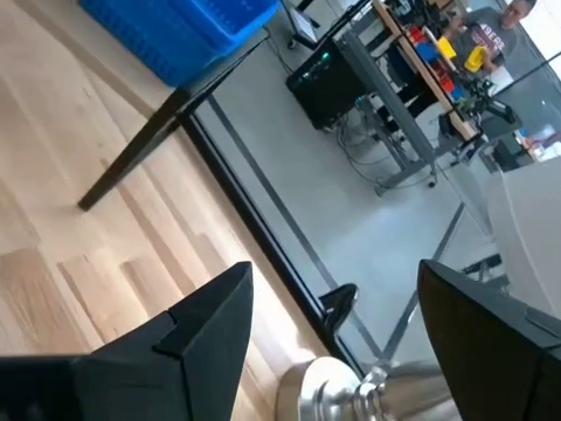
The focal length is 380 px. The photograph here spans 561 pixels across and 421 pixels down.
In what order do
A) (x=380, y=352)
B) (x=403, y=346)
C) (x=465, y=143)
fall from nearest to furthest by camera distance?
(x=380, y=352) < (x=403, y=346) < (x=465, y=143)

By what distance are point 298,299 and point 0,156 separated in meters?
0.354

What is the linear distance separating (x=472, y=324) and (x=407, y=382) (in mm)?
335

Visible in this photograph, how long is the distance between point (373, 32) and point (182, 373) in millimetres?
3765

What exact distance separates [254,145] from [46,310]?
2048 mm

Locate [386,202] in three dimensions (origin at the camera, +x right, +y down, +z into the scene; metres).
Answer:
(0.913, -0.065, 3.223)

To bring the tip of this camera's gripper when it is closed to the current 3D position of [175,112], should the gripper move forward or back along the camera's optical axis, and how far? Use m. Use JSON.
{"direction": "forward", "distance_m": 0.176}

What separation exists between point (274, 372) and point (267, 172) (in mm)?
1874

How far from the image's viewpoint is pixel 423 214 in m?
3.588

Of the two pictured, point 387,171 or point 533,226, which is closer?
point 533,226

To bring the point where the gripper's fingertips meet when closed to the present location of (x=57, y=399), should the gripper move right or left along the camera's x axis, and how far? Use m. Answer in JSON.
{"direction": "left", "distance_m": 0.039}

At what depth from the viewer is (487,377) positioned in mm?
70

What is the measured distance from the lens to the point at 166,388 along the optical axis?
5.4 cm

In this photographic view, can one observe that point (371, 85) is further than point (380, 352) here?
Yes

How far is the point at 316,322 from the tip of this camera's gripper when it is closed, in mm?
417

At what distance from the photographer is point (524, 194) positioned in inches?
11.17

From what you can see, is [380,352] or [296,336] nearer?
[296,336]

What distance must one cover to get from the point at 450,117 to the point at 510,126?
0.727 metres

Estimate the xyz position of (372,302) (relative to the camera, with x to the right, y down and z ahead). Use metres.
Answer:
(0.571, 0.568, 2.321)

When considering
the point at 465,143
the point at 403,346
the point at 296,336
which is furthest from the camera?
the point at 465,143

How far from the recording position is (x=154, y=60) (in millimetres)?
295

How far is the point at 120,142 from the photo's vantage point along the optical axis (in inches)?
17.43

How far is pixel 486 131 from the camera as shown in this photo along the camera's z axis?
136.27 inches

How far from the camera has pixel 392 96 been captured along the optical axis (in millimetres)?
3025

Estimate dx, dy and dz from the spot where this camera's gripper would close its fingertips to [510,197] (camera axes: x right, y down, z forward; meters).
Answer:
(0.164, -0.030, 0.180)

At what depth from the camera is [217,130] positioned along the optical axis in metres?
2.134

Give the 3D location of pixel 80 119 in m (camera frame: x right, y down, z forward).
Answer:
(-0.214, -0.097, 0.420)
